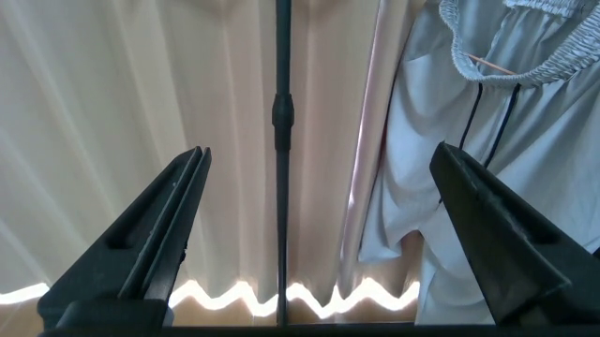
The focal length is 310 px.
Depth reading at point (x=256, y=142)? 0.703 metres.
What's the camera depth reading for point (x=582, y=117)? 0.311 metres.
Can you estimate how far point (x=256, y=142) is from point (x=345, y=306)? 0.695 metres.
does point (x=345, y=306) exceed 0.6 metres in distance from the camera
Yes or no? Yes.
